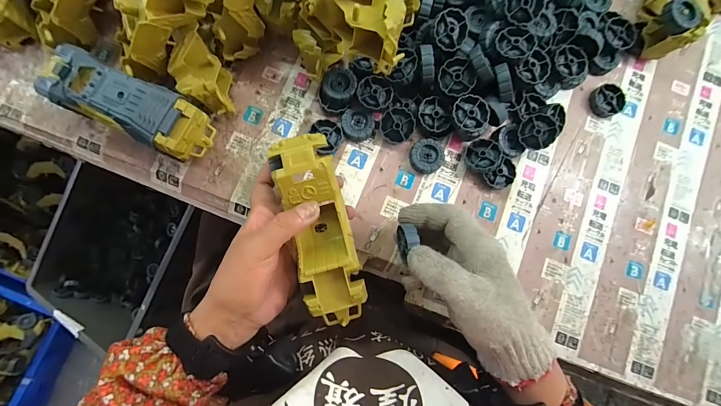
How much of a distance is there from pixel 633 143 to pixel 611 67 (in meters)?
0.096

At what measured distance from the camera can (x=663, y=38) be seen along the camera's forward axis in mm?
369

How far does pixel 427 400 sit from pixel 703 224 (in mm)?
403

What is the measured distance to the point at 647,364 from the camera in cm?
35.6

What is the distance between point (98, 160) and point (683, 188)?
70.0 cm

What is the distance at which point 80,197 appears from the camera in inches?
31.37

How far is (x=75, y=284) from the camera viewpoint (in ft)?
2.701

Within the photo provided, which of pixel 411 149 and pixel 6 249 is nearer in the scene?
pixel 411 149

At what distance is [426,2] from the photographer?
35.6 centimetres

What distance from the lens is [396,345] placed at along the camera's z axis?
1.008 feet

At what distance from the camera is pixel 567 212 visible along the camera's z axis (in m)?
0.377

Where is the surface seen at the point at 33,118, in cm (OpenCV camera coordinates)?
(-37.0, -9.5, 35.7)

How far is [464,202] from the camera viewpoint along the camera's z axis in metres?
0.369

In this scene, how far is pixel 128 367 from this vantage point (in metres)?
0.234

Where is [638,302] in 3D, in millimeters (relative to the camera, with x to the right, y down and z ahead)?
(320, 115, 365)

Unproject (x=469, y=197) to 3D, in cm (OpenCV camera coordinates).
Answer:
(12.8, -0.6, 37.0)

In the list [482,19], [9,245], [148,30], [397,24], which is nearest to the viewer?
[397,24]

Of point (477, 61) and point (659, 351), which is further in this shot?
point (659, 351)

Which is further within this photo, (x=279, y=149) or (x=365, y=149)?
(x=365, y=149)

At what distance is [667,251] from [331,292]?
1.310 ft

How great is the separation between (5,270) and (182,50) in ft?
3.267

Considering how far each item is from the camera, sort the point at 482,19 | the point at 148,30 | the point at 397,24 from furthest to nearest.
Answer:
the point at 482,19
the point at 148,30
the point at 397,24

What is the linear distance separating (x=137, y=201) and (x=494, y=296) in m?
0.930
